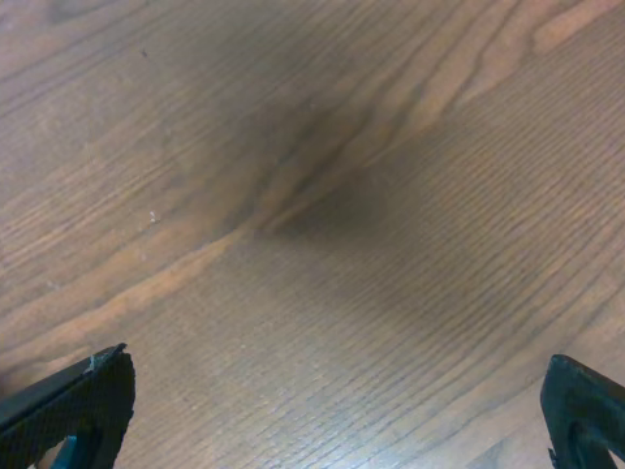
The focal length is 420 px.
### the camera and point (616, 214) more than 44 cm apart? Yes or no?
no

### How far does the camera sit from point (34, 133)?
33.1 cm

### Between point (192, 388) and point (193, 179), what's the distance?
14.0 cm

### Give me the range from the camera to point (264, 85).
31.2 cm

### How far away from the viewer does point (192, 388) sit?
26.8 cm

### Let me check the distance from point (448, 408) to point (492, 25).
26.4 cm

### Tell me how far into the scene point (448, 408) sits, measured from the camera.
24.3 cm

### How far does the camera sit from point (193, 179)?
30.2 cm

